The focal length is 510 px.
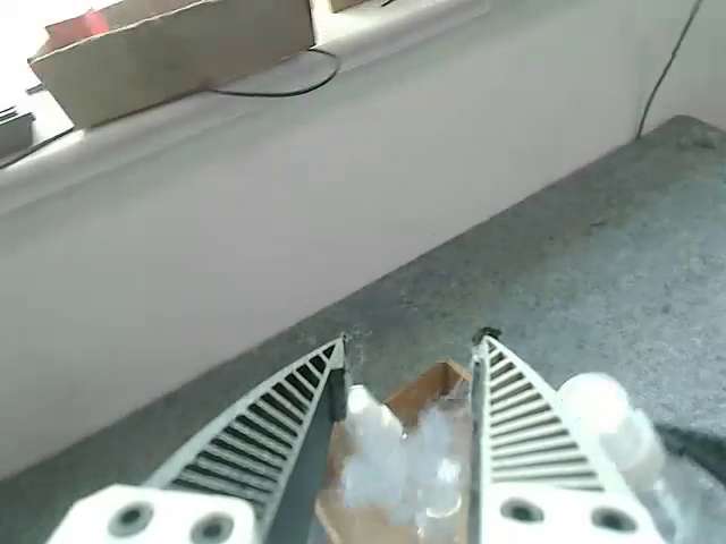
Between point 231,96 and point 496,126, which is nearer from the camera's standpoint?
point 231,96

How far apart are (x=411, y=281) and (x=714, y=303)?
27.7 cm

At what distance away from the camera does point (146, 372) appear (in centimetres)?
49.7

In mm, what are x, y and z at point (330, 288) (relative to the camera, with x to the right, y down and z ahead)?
(-35, 18, 553)

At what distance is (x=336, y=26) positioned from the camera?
0.41m

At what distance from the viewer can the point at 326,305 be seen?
0.56 m

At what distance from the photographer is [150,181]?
408mm

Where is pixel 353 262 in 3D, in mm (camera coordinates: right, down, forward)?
(-10, -10, 549)

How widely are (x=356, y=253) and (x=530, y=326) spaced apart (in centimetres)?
19.0

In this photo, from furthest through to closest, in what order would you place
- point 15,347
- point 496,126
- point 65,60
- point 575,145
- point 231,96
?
point 575,145 > point 496,126 > point 15,347 > point 231,96 > point 65,60

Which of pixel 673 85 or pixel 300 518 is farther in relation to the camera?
pixel 673 85

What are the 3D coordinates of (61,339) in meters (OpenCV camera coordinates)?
(-0.258, 0.058, 0.440)

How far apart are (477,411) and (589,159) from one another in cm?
62.7

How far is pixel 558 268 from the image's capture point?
521 mm

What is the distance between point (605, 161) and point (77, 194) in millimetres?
576

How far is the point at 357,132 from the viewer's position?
1.552 ft

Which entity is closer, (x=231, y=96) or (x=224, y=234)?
(x=231, y=96)

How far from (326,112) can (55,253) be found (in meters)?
0.25

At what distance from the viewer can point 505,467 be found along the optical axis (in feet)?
0.28

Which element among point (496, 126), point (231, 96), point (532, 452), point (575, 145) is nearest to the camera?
point (532, 452)

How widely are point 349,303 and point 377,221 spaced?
0.308 ft

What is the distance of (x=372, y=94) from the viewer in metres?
0.46

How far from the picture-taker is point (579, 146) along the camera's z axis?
626 millimetres
